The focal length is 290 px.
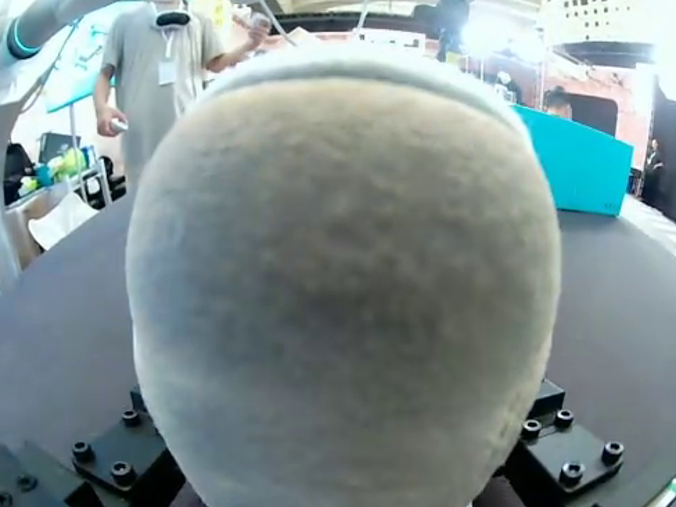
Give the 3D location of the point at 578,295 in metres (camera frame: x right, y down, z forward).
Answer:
(0.193, 0.033, 0.174)

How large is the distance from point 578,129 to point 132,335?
1.799 ft

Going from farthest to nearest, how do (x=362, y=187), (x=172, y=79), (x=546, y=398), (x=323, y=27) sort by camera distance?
(x=323, y=27) > (x=172, y=79) > (x=546, y=398) > (x=362, y=187)

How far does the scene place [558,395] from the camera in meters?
0.058

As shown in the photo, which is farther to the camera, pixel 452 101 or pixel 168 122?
pixel 168 122

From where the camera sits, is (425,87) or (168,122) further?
(168,122)

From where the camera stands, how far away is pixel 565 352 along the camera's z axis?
0.422 ft

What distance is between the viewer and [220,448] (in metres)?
0.039

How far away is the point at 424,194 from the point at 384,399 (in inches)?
1.13

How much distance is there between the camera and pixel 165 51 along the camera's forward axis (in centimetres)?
73.0

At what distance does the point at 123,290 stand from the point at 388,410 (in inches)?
9.39

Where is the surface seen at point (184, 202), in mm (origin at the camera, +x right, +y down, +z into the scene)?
(-23, -8, 38)

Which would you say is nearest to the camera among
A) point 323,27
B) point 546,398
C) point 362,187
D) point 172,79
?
point 362,187

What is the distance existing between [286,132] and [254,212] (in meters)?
0.012

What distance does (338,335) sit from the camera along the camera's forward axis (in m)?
0.037

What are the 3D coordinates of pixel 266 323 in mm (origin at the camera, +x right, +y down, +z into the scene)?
(-10, 9, 37)

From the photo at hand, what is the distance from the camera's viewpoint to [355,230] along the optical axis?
0.037 metres

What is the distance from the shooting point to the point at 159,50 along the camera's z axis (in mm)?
716

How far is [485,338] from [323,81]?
1.83 inches

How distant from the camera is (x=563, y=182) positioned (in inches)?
12.83

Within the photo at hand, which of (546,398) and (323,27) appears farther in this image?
(323,27)

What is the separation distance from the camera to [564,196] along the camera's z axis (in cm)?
33.6

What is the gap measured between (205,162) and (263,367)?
0.031 m
